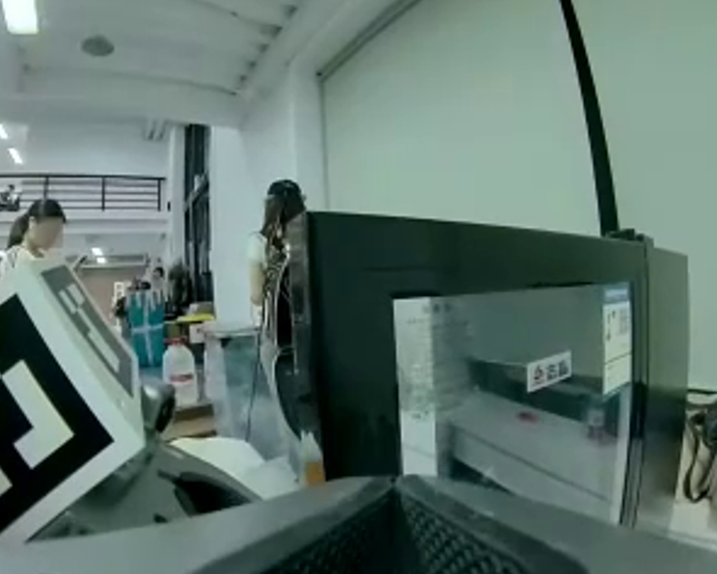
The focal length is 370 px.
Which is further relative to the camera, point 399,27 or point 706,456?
point 399,27

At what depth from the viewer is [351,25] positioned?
6.708 ft

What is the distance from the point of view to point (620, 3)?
897mm

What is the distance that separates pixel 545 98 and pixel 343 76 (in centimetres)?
155.7

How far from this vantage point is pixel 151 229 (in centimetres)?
689.9

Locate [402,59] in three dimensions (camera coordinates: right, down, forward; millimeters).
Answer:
(218, -1250, 1825)

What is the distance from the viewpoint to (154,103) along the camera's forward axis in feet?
9.583

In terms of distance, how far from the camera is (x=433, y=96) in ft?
5.404

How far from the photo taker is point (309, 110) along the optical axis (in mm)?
2503

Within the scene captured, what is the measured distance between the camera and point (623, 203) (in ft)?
3.291

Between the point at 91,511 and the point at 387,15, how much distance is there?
2460mm

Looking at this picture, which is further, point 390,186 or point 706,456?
point 390,186

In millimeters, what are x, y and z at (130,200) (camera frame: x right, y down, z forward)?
(-4543, -1705, 6694)

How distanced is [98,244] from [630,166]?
26.064 feet

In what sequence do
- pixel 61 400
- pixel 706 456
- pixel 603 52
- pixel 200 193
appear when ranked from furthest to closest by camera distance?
pixel 200 193 → pixel 603 52 → pixel 706 456 → pixel 61 400

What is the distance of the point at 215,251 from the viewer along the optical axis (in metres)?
4.236

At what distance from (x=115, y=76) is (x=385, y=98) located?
2461 mm
